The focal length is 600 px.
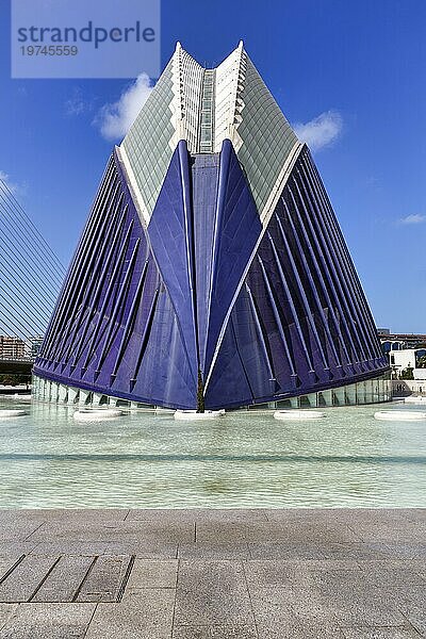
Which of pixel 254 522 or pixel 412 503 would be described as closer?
pixel 254 522

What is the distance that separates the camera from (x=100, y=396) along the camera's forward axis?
33250 millimetres

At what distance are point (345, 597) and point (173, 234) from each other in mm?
30367

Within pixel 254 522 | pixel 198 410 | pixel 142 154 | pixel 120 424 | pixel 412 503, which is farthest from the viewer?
pixel 142 154

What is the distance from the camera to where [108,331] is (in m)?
34.5

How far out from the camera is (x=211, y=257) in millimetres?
32750

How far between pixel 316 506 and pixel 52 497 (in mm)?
4193

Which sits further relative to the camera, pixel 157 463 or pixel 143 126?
pixel 143 126

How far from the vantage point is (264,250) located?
34375 mm

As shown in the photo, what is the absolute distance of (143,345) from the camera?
1252 inches

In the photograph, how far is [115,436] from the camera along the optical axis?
19.0 metres

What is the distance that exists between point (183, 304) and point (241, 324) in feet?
10.6

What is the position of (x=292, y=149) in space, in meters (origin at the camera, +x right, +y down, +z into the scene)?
(5.68, -12.16, 42.75)

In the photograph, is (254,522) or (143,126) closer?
(254,522)

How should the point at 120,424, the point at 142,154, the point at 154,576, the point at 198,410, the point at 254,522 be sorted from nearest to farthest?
the point at 154,576 < the point at 254,522 < the point at 120,424 < the point at 198,410 < the point at 142,154

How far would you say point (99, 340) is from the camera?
114 ft

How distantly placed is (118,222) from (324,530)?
1332 inches

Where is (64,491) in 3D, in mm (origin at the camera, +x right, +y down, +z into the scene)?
(-2523, 2921, 10141)

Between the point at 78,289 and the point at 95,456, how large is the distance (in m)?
27.4

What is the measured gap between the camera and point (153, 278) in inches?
1312

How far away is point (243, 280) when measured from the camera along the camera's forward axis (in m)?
32.4

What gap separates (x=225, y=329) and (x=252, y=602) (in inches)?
1014

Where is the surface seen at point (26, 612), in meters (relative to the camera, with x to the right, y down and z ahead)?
(-1.48, 2.33, 4.74)
